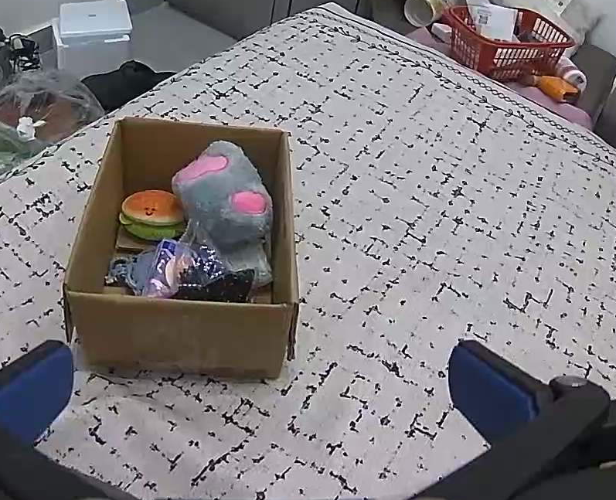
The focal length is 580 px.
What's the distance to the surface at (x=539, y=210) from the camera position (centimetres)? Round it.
62

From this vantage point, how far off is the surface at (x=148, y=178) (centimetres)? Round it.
52

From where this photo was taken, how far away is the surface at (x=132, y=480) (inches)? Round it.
14

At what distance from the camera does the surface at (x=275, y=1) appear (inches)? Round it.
61

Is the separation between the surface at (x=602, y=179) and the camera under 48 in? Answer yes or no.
yes

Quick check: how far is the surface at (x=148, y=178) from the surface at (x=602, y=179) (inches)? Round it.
22

